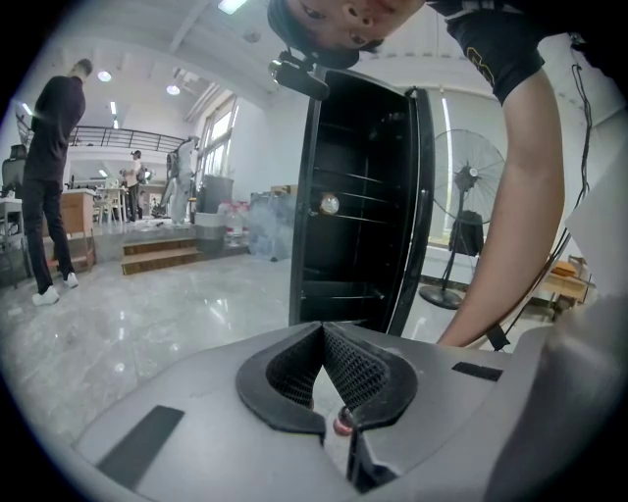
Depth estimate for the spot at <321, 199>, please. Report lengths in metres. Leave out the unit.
0.487
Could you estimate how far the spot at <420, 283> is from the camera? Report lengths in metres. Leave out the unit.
1.484
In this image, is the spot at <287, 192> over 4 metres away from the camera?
No
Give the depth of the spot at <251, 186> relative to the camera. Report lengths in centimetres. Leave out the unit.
257.0
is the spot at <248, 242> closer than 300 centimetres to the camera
Yes
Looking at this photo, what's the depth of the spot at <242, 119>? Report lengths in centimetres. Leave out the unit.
251.5
